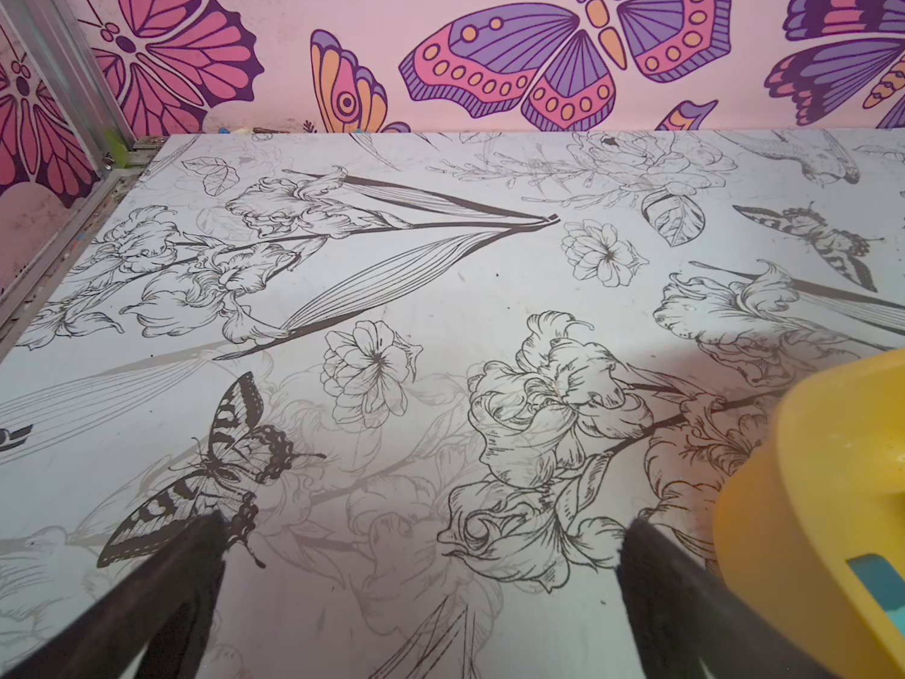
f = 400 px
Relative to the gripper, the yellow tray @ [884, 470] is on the right.
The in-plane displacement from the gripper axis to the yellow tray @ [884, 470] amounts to 8.0 inches right and 2.1 inches down.
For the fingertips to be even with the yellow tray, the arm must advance 2.7 inches.
